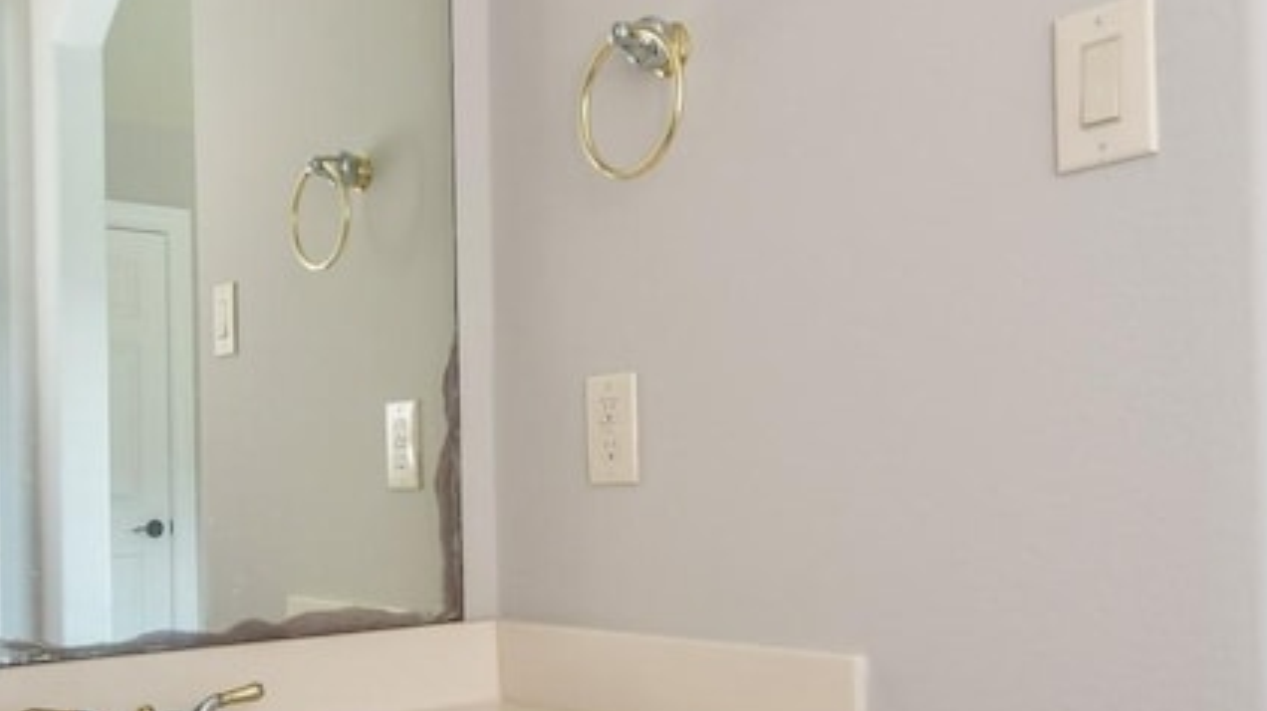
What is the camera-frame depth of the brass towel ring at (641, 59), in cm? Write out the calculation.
Edges: (642, 16), (624, 185)
Physical span across the line of sight ≈ 17.8 cm
Span in pixels = sqrt((642 - 624)^2 + (185 - 16)^2) = 170 px
Focal length ≈ 1270 px
Depth = focal length * physical span / span in pixels = 1270 * 17.8 / 170 = 133.0 cm
